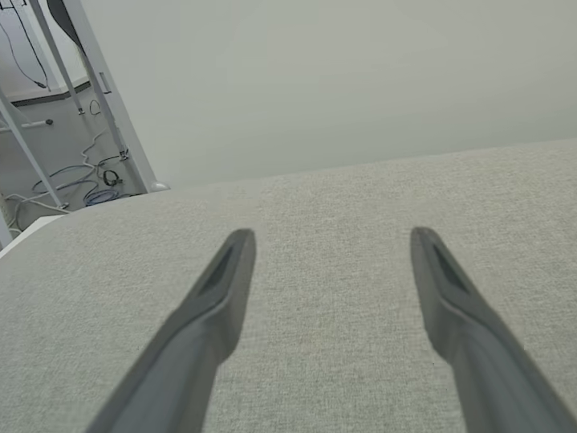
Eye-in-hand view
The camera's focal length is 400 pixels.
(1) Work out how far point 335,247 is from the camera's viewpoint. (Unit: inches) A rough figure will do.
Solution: 12
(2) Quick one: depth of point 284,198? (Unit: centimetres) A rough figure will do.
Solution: 40
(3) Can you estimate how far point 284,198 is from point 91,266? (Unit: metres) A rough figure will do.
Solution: 0.19
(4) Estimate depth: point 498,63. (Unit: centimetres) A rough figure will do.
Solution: 56
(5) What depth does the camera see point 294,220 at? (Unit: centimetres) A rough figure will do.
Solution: 35
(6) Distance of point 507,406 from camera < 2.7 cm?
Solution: no
